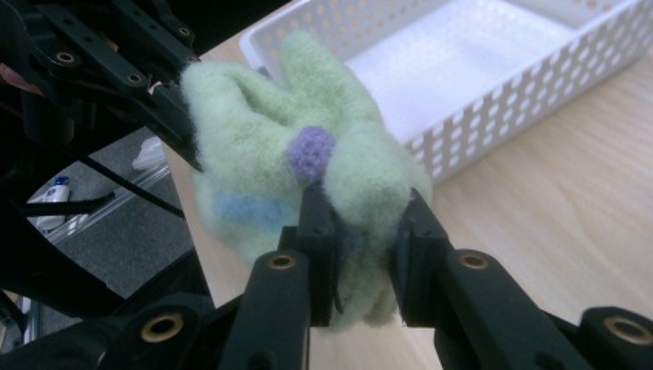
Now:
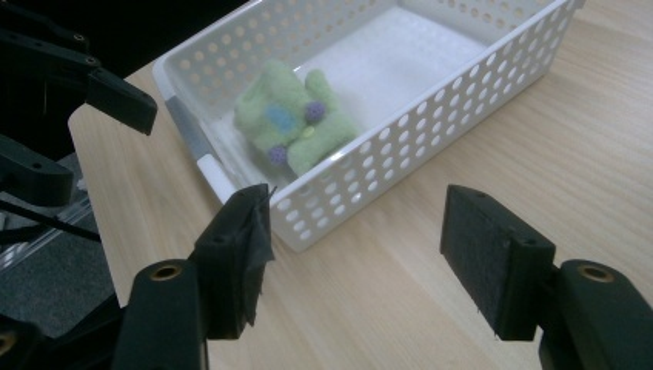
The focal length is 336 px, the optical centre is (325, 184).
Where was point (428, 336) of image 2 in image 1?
hidden
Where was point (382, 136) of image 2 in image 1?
[476, 107]
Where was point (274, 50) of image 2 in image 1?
[349, 30]
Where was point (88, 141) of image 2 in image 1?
hidden
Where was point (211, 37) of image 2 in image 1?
[293, 15]
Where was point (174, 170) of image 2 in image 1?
hidden
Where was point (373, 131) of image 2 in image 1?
[470, 100]
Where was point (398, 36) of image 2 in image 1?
[473, 19]
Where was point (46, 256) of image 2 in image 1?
[103, 228]
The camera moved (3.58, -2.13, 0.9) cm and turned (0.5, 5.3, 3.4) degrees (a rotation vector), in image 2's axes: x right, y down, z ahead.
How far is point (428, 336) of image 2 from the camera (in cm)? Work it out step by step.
In image 1: hidden, so can't triangulate
Estimated depth ≈ 20.3 cm
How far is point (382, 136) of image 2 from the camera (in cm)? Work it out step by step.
In image 1: (476, 107)
Lens distortion: small
Corrected for the turn = (476, 107) rotated by (-0.5, -5.3, -3.4) degrees = (435, 105)
Disparity in x = 435 - 382 = 53 px
Pixels from centre = 435 - 325 = 110 px
Depth = (focal length × move right - pixels from centre × move ahead) / disparity = (336 × 3.58 - 110 × 0.9) / 53 = (1202.88 - 99) / 53 = 1103.88 / 53 = 20.8 cm
